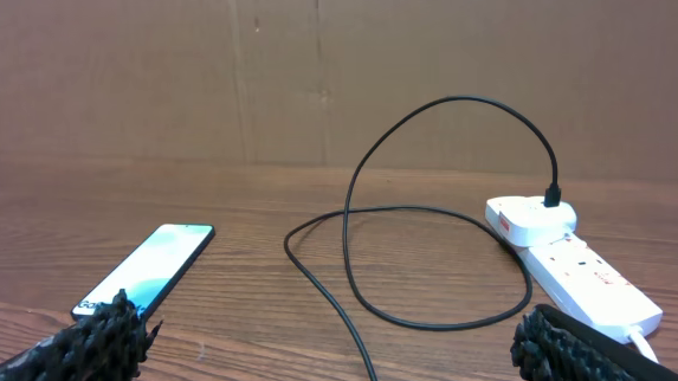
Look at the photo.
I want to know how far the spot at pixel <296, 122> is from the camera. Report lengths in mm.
637
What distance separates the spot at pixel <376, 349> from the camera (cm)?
31.2
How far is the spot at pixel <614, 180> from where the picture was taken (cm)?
55.7
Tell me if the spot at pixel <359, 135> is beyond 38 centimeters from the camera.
yes
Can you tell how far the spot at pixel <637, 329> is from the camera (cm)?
29.1
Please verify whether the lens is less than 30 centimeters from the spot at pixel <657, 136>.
no
